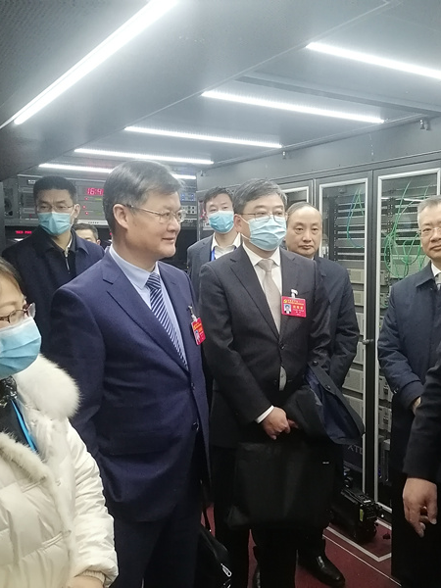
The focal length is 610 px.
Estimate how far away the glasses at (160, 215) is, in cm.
160.0
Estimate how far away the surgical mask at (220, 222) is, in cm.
288.0
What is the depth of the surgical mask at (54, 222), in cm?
254.0
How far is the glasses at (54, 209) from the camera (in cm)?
257.5
